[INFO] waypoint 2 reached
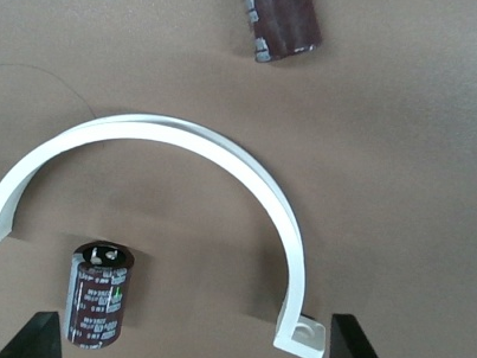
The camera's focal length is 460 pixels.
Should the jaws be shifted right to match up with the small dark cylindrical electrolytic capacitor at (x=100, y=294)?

No.

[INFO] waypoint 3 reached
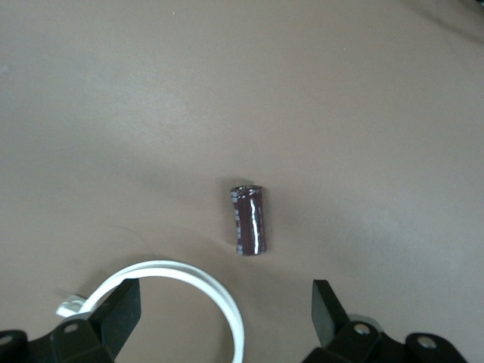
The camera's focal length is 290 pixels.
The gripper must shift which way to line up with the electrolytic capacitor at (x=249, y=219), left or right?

right

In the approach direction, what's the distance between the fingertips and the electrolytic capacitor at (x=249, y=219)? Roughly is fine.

10cm ahead.

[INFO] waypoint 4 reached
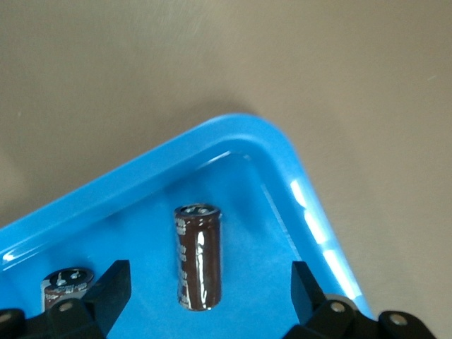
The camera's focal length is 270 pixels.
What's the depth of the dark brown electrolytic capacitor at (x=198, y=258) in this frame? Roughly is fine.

16cm or so.

